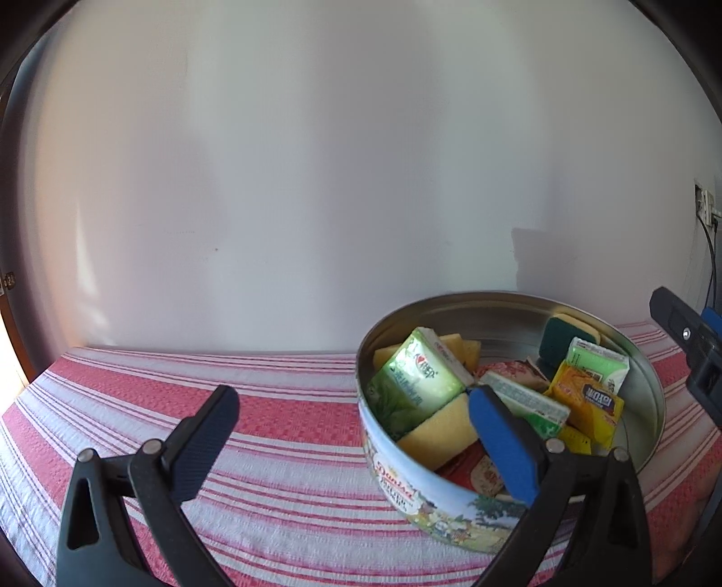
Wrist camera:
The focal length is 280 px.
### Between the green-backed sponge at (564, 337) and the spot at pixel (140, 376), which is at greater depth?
The spot at pixel (140, 376).

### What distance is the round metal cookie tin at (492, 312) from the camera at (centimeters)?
25.5 cm.

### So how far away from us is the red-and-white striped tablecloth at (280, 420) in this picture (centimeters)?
23.0 cm.

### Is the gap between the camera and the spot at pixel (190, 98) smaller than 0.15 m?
No.

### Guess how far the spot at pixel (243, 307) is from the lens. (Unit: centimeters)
29.6 cm.

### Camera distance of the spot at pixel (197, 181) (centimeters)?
24.1 cm.

